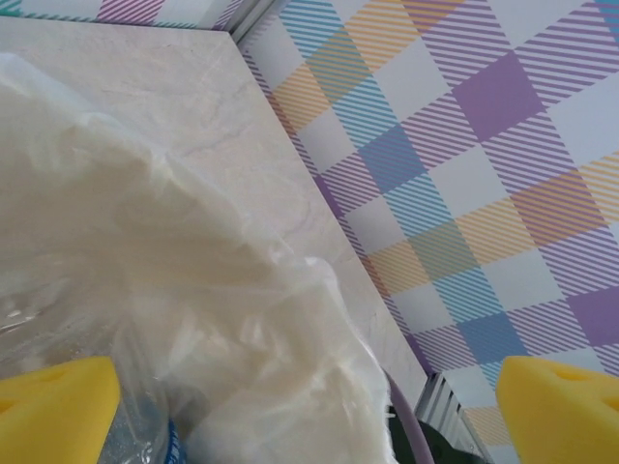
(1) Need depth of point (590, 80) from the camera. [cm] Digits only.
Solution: 45.7
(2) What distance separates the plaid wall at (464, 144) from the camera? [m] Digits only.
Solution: 0.556
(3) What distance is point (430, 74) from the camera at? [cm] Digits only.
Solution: 54.6
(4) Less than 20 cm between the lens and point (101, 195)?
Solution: Yes
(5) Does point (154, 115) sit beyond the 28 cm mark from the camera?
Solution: Yes
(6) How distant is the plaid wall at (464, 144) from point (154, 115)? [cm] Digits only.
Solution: 43.2
